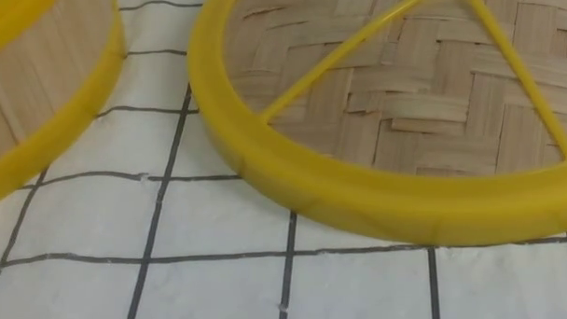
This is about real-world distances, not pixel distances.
Prompt: What's the distance between the spot at column 5, row 256 and the spot at column 248, row 19?
Response: 5.4 inches

Prompt: The spot at column 307, row 187 and the spot at column 180, row 62: which is further from the camera?
Response: The spot at column 180, row 62

Prompt: The spot at column 5, row 256 vs the spot at column 248, row 19: is the first one nearer the camera?
Response: Yes

Prompt: If I'm looking through this camera, how far away is the spot at column 208, row 272?
Response: 11.9 inches

Prompt: please estimate depth for the spot at column 34, row 51
Response: 13.1 inches

